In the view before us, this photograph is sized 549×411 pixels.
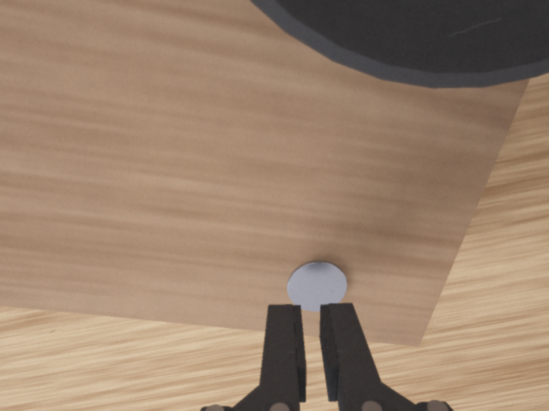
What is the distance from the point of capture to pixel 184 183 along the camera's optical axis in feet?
0.45

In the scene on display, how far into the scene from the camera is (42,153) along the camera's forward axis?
0.13m

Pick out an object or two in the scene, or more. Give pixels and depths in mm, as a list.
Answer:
- coin (316, 284): 156 mm

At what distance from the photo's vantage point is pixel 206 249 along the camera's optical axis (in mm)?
149

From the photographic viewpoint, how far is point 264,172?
138mm

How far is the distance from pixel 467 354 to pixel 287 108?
0.434ft

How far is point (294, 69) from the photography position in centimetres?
12.4

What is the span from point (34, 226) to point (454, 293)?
157 mm

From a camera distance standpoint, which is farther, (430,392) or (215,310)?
(430,392)

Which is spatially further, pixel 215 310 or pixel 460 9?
pixel 215 310

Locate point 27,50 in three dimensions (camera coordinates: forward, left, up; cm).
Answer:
(11.9, 7.0, 4.4)

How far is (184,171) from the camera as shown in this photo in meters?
0.14

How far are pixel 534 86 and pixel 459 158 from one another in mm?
31

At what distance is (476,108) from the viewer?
132mm

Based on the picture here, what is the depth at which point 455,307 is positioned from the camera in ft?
0.55

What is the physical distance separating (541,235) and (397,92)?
0.264 ft

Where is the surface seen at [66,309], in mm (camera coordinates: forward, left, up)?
(157, 79, -39)

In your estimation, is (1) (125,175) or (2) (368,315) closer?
(1) (125,175)
